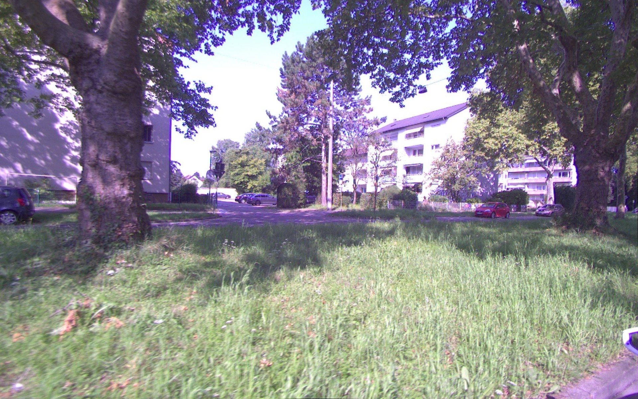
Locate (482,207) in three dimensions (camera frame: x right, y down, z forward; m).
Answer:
(14.92, 0.55, 30.32)

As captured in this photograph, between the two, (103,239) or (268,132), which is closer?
(103,239)

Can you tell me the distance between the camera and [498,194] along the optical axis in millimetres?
44753

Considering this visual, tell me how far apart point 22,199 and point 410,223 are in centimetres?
1580

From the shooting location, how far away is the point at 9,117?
21896 millimetres

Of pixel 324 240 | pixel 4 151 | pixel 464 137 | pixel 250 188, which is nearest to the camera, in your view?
pixel 324 240

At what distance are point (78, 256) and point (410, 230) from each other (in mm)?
7030

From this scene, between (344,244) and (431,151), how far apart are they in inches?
1747

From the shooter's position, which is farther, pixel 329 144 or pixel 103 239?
pixel 329 144

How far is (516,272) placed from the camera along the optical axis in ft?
16.0

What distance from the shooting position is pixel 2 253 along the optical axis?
14.8ft

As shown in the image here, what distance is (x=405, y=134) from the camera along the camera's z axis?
53085mm

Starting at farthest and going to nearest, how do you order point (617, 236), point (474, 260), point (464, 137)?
point (464, 137) → point (617, 236) → point (474, 260)

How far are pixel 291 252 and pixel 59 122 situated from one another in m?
26.0

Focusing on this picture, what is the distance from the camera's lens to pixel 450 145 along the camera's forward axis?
136ft

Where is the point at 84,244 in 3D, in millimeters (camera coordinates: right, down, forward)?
(-3135, 548, 4332)

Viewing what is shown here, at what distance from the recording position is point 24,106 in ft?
72.9

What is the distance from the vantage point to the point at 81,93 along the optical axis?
168 inches

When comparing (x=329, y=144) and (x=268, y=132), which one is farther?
(x=268, y=132)

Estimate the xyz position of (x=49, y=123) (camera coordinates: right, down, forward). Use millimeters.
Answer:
(-19067, -5240, 22883)

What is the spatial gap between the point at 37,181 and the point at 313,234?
24408 mm

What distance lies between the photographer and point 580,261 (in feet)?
20.2

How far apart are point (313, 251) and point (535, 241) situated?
6.23 meters
